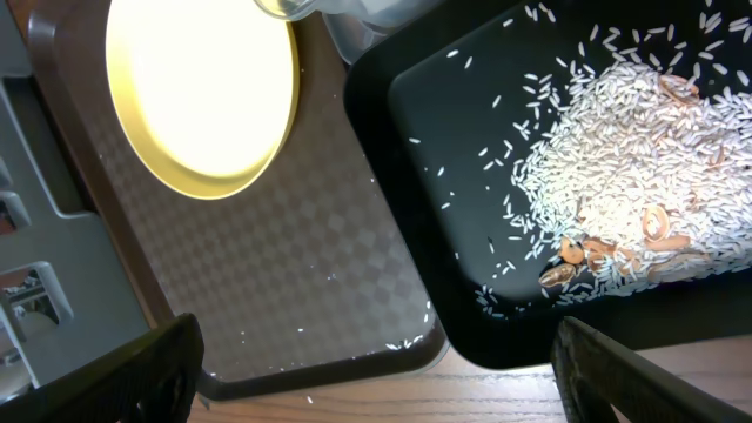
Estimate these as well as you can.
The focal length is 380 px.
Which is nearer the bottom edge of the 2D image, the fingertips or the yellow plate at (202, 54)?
the fingertips
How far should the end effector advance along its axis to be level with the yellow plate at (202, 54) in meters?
0.241
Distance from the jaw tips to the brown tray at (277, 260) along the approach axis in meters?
0.191
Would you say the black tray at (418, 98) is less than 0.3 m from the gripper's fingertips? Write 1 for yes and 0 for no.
1
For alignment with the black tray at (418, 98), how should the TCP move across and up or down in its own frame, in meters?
0.027 to the right, 0.037 up
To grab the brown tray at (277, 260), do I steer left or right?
left
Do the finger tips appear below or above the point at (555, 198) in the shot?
below
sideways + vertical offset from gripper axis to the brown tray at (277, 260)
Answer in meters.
0.078 to the left, 0.094 down
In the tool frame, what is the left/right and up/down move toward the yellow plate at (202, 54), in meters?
0.132 to the left, 0.059 up
